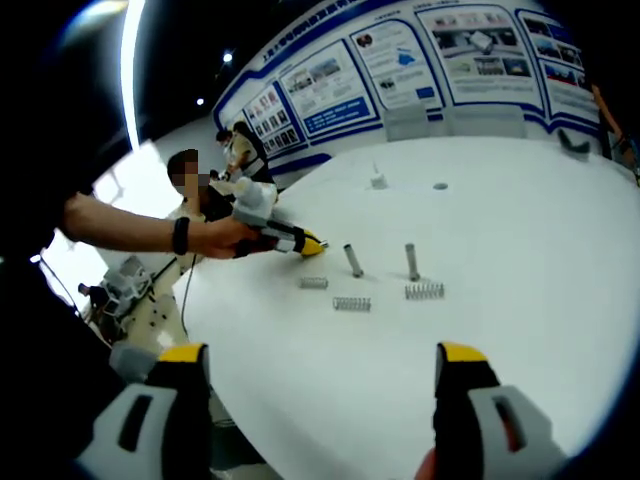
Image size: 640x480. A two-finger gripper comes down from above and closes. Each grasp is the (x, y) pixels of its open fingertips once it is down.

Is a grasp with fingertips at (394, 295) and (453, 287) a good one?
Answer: Yes

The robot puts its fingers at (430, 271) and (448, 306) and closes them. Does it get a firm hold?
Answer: No

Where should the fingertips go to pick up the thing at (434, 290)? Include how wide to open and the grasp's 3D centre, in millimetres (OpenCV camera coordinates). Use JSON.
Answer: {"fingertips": [[393, 294], [455, 287]], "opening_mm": 84, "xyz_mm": [130, 56, 244]}

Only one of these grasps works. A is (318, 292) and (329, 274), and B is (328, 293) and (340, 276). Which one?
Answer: A

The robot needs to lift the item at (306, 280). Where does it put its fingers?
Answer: [[308, 295], [321, 271]]

